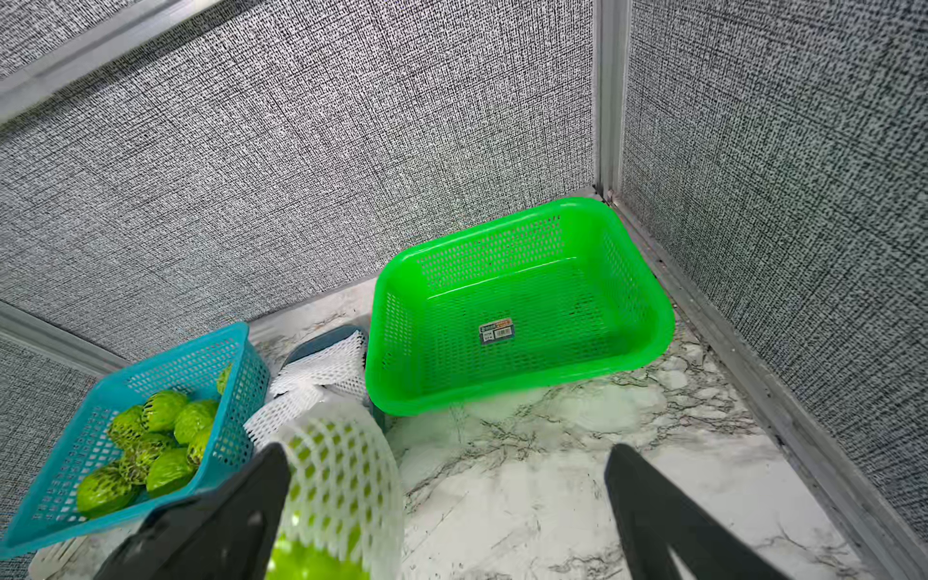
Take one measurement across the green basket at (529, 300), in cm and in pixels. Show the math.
Actual span ≈ 37.8 cm
Edge pixels: (370, 331), (651, 273)
Apparent span = √((651 - 370)² + (331 - 273)²) = 287 px
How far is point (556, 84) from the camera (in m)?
0.483
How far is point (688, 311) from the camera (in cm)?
45.8
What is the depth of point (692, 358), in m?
0.412
